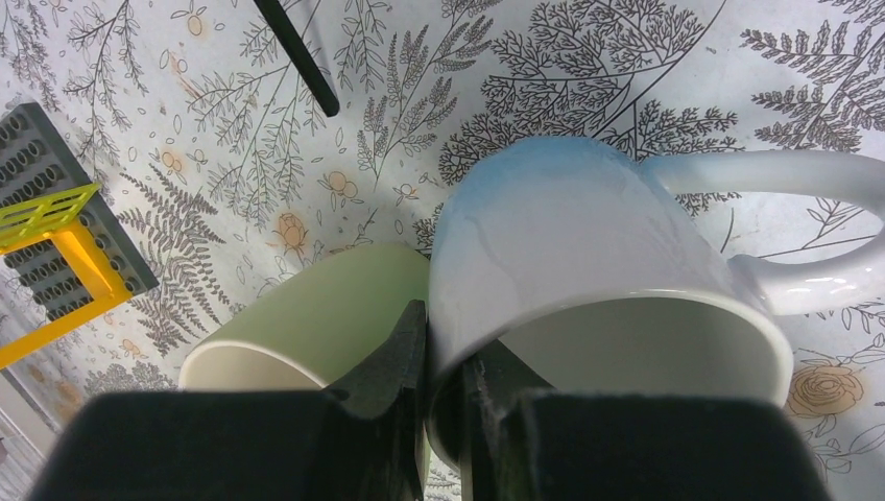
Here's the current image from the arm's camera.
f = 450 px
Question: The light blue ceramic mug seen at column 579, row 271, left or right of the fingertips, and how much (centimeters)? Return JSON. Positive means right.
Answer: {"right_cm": 3}

